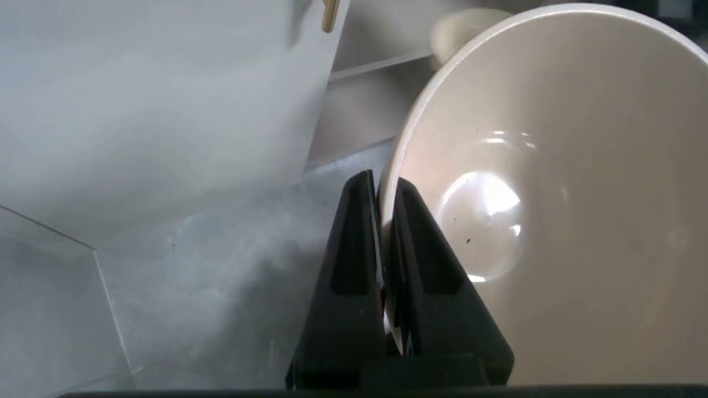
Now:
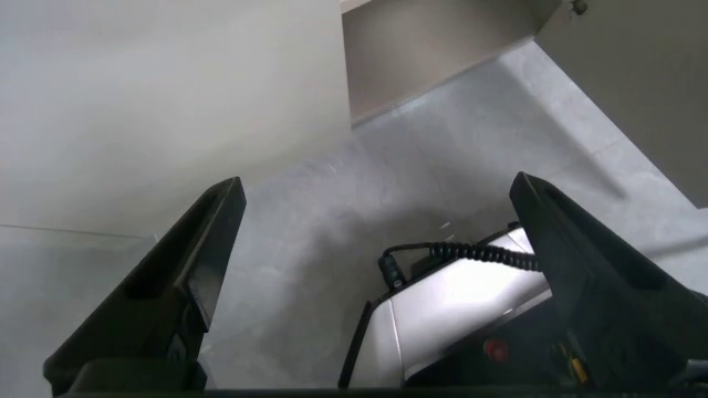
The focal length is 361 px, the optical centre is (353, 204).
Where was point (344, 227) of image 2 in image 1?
[286, 256]
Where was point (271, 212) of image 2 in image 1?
[219, 239]
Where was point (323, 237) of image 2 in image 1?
[267, 263]
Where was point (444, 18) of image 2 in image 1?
[377, 98]
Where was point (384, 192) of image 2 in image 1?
[321, 229]
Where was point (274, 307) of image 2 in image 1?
[214, 328]
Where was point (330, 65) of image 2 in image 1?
[310, 117]
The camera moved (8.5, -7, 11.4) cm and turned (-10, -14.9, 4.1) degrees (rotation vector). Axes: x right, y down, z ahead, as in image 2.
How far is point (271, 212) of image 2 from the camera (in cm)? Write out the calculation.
Same point in image 1: (219, 239)
Lens distortion: small
Corrected for the turn = (219, 239) rotated by (10, 14.9, -4.1) degrees = (319, 181)
Parallax in x = 319 - 271 = 48 px
Pixels from centre = 319 - 353 = -34 px
Depth = (focal length * move right - pixels from centre * move ahead) / parallax = (361 * 8.5 - (-34) * 11.4) / 48 = (3068.5 - (-387.6)) / 48 = 3456.1 / 48 = 72.0 cm
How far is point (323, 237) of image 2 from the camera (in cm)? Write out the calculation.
Same point in image 1: (267, 263)
Lens distortion: small
Corrected for the turn = (267, 263) rotated by (10, 14.9, -4.1) degrees = (365, 201)
Parallax in x = 365 - 323 = 42 px
Pixels from centre = 365 - 353 = 12 px
Depth = (focal length * move right - pixels from centre * move ahead) / parallax = (361 * 8.5 - 12 * 11.4) / 42 = (3068.5 - 136.8) / 42 = 2931.7 / 42 = 69.8 cm
